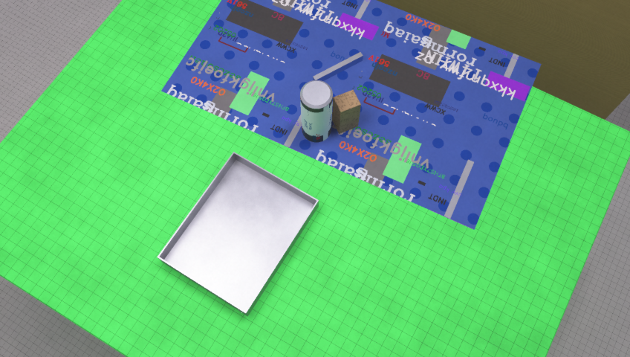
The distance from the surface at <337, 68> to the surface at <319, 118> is 0.169 metres.
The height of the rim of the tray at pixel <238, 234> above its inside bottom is 0.029 metres.
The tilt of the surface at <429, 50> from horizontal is 0 degrees.
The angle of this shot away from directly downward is 22 degrees.
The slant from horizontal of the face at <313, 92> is 0 degrees.
